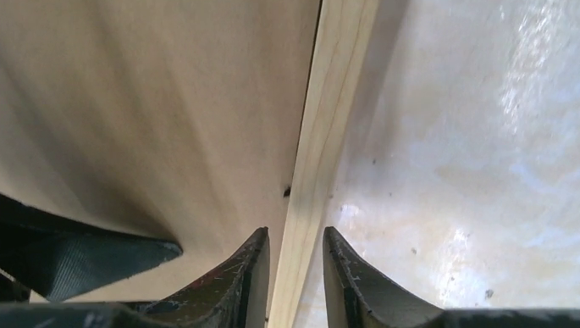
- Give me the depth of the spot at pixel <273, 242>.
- The spot at pixel <273, 242> sits about 19.1 cm away.
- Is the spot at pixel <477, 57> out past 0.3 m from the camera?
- nope
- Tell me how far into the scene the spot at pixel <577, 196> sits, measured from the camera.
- The spot at pixel <577, 196> sits about 12.9 cm away.
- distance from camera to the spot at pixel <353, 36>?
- 11.4 cm, roughly.
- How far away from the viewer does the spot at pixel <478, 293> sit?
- I'd say 17.5 cm.
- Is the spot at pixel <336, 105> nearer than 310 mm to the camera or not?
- yep
